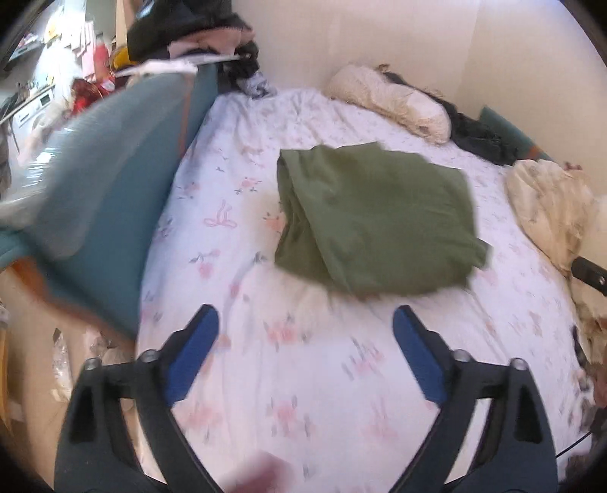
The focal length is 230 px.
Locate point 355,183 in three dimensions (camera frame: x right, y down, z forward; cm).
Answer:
(5.7, -6.8, 25.4)

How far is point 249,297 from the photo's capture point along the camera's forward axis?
0.242 m

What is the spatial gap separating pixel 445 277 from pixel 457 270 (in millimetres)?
20

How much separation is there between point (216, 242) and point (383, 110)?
860 mm

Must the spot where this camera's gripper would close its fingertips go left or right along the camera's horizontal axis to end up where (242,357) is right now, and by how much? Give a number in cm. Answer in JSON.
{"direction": "left", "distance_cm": 6.0}

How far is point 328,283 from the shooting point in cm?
27.0

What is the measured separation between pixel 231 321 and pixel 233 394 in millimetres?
75

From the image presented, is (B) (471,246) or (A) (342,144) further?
(A) (342,144)

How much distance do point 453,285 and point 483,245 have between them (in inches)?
3.02

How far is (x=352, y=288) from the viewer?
231mm

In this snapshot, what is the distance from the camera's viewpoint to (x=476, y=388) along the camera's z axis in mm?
46

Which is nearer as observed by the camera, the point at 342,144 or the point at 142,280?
the point at 142,280

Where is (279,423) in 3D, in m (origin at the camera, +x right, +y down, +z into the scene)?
(-0.024, 0.166, 0.169)

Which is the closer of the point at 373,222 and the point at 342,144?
the point at 373,222

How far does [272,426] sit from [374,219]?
232 mm

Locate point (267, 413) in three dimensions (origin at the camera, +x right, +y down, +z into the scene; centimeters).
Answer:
(-3.4, 15.8, 17.3)

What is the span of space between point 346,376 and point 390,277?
113 millimetres

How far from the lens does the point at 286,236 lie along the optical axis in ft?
0.808

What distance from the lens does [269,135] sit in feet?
1.694

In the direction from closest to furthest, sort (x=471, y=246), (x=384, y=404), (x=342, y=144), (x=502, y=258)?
1. (x=384, y=404)
2. (x=471, y=246)
3. (x=502, y=258)
4. (x=342, y=144)

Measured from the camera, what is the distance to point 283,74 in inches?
37.56

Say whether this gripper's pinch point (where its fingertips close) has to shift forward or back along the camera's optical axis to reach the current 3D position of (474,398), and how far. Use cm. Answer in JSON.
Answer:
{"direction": "back", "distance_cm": 8.7}

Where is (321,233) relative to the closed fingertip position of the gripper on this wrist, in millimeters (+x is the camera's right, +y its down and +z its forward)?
(16, -45, 99)

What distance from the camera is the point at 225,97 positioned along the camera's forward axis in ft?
2.215

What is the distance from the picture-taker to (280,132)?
21.47 inches

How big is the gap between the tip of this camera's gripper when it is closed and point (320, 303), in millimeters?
129

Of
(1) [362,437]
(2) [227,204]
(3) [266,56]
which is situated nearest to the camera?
(1) [362,437]
